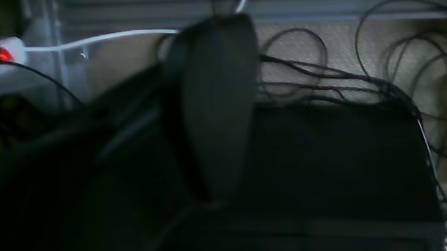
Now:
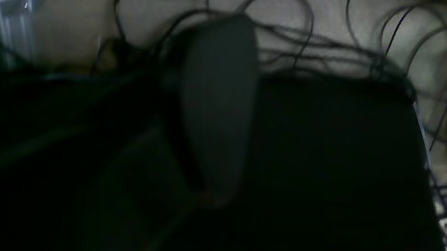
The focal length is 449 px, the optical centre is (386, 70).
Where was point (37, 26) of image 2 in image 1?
[91, 72]
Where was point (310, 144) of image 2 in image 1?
[330, 148]
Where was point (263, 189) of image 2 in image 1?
[294, 176]
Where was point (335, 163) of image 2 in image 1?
[351, 159]
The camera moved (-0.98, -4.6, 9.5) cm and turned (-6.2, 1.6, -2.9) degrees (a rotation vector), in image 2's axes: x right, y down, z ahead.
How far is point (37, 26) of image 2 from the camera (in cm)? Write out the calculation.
Same point in image 1: (91, 72)
Lens distortion: small
Without the rotation = (91, 72) rotated by (6.2, -1.6, 2.9) degrees = (72, 7)
Shift in x = 72 - 37 = 35 px
Pixels from centre = 72 - 386 = -314 px
Depth = (focal length · move right - pixels from centre · move ahead) / shift = (449 · (-0.98) - (-314) · 9.5) / 35 = (-440.02 - (-2983)) / 35 = 2542.98 / 35 = 72.7 cm
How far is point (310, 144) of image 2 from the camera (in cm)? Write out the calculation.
Same point in image 1: (330, 148)
Lens distortion: small
Without the rotation = (330, 148) rotated by (6.2, -1.6, 2.9) degrees = (315, 96)
Shift in y = 96 - 144 = -48 px
Pixels from centre = 96 - 70 = 26 px
Depth = (focal length · move down - pixels from centre · move ahead) / shift = (449 · (-4.6) - 26 · 9.5) / (-48) = (-2065.4 - 247) / (-48) = -2312.4 / (-48) = 48.2 cm
